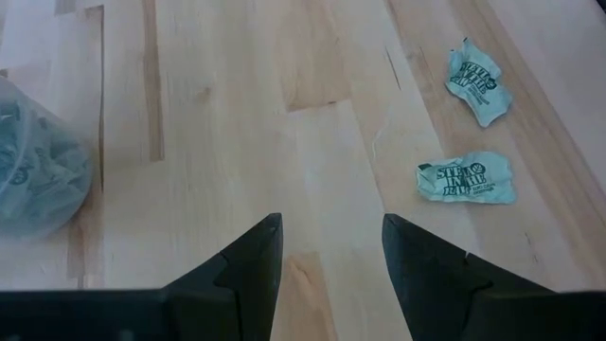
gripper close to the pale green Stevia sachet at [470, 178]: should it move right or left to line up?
right
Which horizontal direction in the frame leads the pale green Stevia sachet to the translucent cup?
left
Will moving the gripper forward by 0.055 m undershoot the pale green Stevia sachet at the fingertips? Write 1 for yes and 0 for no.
1
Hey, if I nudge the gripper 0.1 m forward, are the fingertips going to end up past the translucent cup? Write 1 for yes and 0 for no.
1
